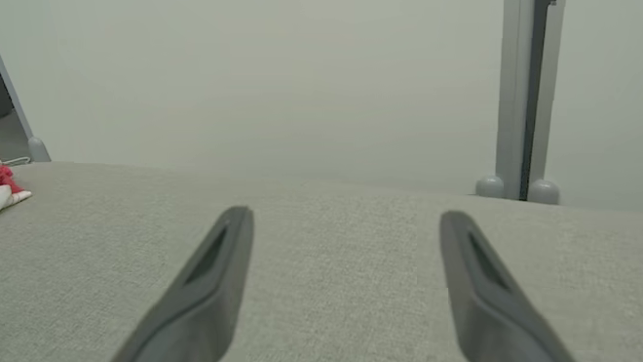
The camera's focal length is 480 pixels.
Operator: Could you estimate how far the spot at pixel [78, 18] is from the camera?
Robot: 863 millimeters or so.
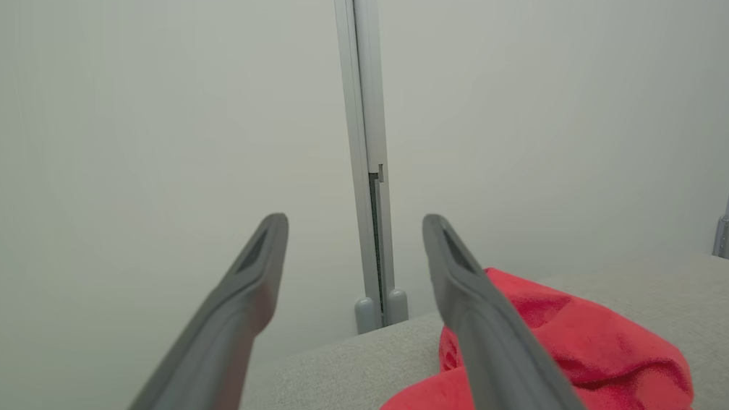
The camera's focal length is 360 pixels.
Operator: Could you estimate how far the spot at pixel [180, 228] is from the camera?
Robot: 565 millimeters or so.
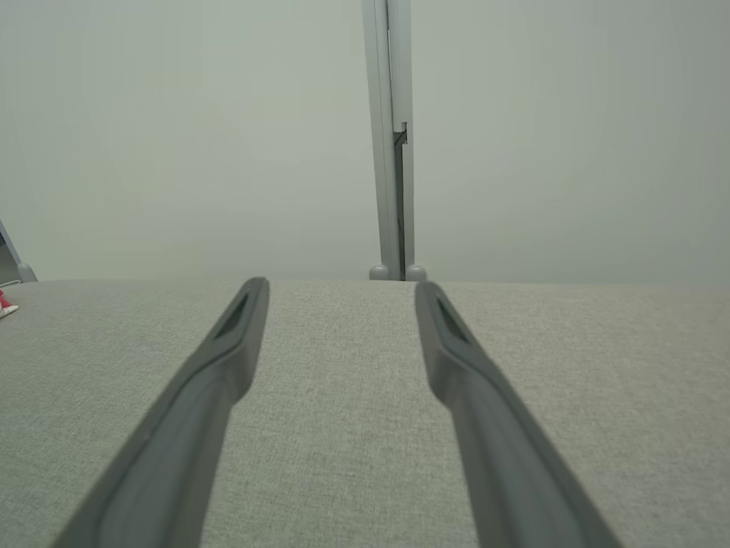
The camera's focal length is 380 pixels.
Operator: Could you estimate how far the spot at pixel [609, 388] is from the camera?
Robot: 255 millimeters or so.
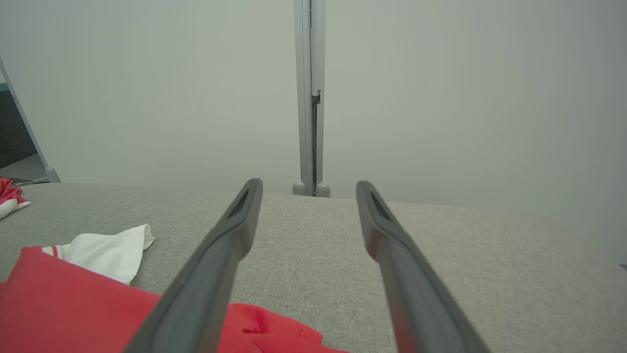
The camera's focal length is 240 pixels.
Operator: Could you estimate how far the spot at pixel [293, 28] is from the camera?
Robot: 539 millimeters or so.
